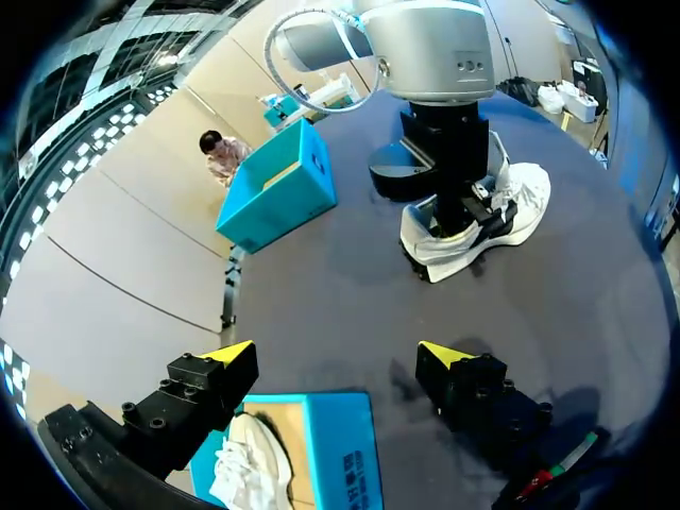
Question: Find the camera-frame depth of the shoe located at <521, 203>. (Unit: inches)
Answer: Depth: 9.2 in.

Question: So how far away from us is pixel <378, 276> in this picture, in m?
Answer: About 0.377 m from the camera.

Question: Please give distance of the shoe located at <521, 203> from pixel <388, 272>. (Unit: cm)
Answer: My estimate is 24.6 cm.

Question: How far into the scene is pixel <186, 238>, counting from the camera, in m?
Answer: Depth: 1.738 m.

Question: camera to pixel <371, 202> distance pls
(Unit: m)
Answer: I'd say 0.472 m.

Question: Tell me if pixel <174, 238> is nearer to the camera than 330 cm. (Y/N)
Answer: Y

